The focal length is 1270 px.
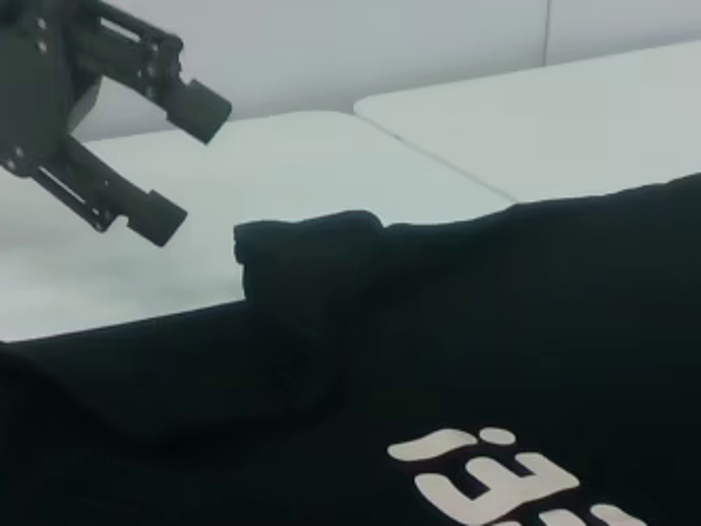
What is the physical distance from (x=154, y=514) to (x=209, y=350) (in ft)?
0.391

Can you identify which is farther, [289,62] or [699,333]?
[289,62]

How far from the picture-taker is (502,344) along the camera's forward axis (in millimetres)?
554

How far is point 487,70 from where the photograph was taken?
3.219 feet

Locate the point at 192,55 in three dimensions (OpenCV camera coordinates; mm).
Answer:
(-104, -136, 854)

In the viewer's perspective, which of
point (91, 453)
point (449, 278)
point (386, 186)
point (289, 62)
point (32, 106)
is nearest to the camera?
point (91, 453)

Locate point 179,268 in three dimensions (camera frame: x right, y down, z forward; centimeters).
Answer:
(-8.6, 0.3, 64.2)

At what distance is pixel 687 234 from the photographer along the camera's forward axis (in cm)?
66.8

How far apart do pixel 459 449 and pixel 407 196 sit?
0.284 metres

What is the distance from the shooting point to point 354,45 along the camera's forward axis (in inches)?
35.99

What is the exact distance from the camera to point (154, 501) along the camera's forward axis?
0.441 meters

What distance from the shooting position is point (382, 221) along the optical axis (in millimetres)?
696

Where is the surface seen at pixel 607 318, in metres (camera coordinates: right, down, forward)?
(0.116, 0.025, 0.577)

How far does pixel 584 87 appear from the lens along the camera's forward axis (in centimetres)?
93.7

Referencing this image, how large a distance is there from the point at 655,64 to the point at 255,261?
1.614ft

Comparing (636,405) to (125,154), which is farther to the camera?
(125,154)

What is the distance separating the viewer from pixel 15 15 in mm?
528

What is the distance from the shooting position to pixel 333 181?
0.760 metres

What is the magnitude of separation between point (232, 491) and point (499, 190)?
34.5 cm

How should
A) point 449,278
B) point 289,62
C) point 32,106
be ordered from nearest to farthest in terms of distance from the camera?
point 32,106 < point 449,278 < point 289,62

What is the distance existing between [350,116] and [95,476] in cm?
46.8

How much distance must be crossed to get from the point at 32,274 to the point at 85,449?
0.611 ft
